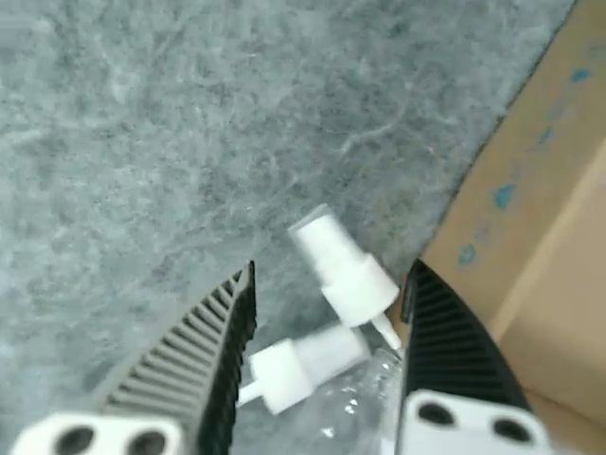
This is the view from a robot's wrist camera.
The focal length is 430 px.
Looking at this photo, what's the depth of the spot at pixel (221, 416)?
Approx. 8.8 centimeters.
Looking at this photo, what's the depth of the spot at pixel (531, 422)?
Approx. 7.5 centimeters.
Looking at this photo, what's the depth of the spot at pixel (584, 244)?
Approx. 17.8 centimeters.
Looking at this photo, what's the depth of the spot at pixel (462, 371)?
Approx. 8.8 centimeters.
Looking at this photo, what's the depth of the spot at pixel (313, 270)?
Approx. 15.6 centimeters.
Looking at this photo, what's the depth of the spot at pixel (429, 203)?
Approx. 15.8 centimeters.
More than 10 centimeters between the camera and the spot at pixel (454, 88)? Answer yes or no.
Yes.
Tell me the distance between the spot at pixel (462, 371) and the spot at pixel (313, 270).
Approx. 7.5 centimeters.
